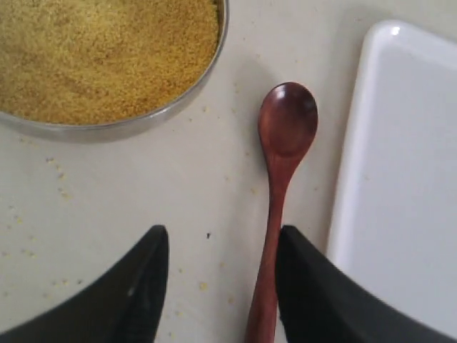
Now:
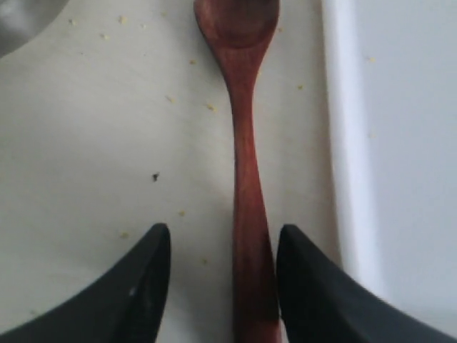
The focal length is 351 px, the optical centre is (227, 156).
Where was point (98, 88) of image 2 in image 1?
[180, 159]
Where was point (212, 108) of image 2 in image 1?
[254, 192]
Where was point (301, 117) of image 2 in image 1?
[312, 212]
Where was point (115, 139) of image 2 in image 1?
[186, 201]
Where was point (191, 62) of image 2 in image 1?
[246, 154]
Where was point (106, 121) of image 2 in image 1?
[182, 186]
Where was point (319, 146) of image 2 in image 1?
[320, 237]
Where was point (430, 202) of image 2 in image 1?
[382, 293]
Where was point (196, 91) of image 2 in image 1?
[246, 177]
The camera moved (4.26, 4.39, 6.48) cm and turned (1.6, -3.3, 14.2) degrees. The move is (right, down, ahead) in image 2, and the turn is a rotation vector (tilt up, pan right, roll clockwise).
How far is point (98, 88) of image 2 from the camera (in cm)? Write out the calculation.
Same point in image 1: (180, 159)
Lens distortion: small
Without the rotation = (180, 159) rotated by (-1.6, 3.3, -14.2) degrees = (204, 178)
Parallax in x = 204 - 98 = 106 px
Pixels from centre = 204 - 227 = -23 px
Depth = (focal length · move right - pixels from centre · move ahead) / parallax = (351 · 4.26 - (-23) · 6.48) / 106 = (1495.26 - (-149.04)) / 106 = 1644.3 / 106 = 15.5 cm
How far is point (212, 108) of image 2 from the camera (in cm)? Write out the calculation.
Same point in image 1: (254, 192)
Lens distortion: small
Without the rotation = (254, 192) rotated by (-1.6, 3.3, -14.2) degrees = (284, 192)
Parallax in y = 192 - 108 = 84 px
Pixels from centre = 192 - 156 = 36 px
Depth = (focal length · move down - pixels from centre · move ahead) / parallax = (351 · 4.39 - 36 · 6.48) / 84 = (1540.89 - 233.28) / 84 = 1307.61 / 84 = 15.6 cm
